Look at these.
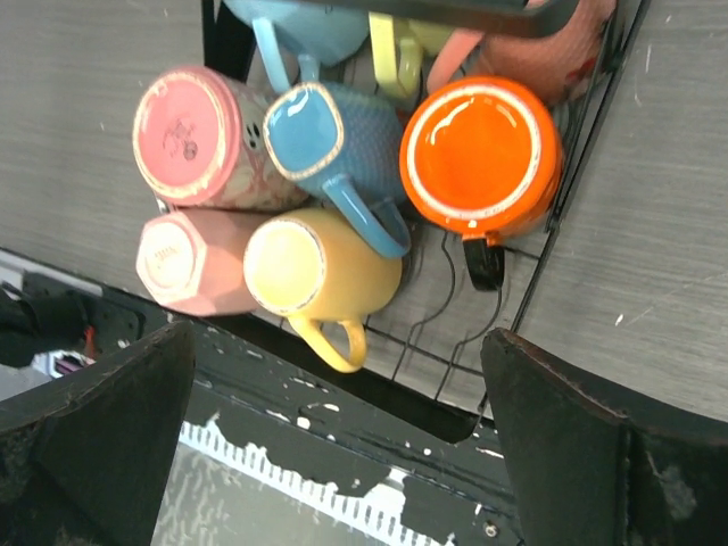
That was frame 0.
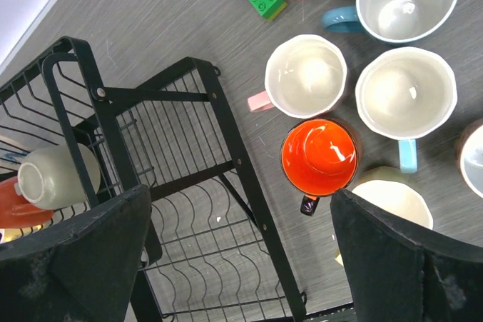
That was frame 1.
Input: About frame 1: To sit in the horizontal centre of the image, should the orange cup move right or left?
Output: Left
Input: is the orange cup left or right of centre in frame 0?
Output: Right
